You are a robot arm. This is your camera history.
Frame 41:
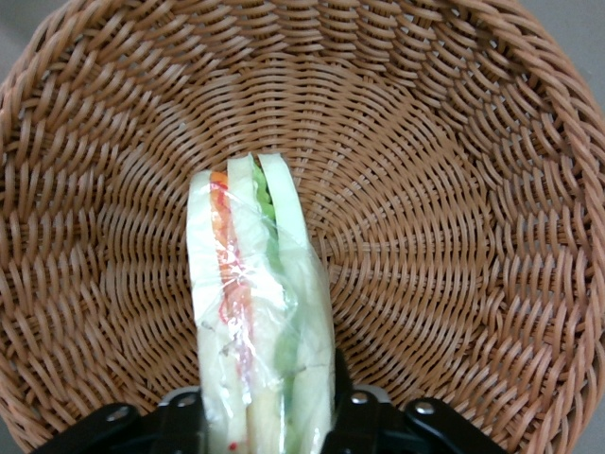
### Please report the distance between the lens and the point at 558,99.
about 14.8 centimetres

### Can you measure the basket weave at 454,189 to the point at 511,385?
about 10.2 centimetres

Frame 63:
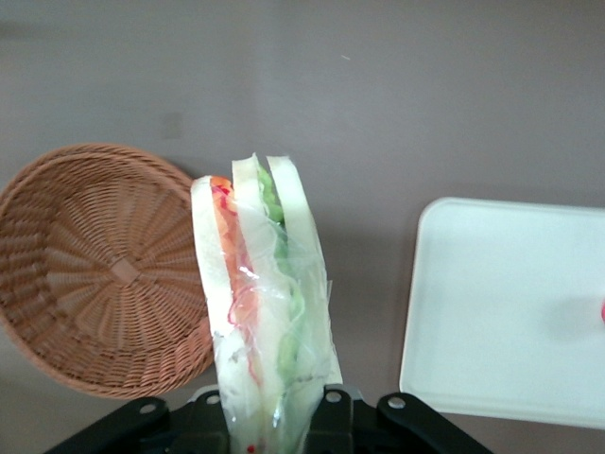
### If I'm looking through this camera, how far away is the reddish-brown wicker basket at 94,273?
about 44.8 centimetres

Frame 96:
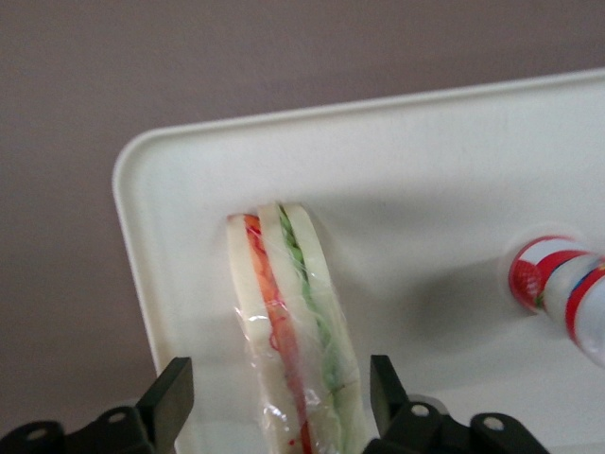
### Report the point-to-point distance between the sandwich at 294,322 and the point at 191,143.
about 12.1 centimetres

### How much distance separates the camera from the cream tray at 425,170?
about 21.7 centimetres

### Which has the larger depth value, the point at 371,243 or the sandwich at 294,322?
the point at 371,243

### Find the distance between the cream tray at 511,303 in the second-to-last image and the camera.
about 43.8 centimetres

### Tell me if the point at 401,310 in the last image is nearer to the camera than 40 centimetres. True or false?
true

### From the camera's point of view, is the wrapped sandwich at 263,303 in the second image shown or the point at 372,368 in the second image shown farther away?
the point at 372,368 in the second image shown

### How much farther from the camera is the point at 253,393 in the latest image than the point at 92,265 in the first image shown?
4.4 centimetres

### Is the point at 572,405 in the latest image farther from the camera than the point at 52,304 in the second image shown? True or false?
false

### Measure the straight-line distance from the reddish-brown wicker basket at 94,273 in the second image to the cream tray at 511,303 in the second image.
about 50.7 centimetres

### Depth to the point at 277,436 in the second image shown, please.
about 10.9 centimetres

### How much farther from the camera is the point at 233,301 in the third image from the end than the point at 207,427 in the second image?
3.7 centimetres

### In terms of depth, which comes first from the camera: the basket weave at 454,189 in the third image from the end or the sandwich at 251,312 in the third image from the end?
the sandwich

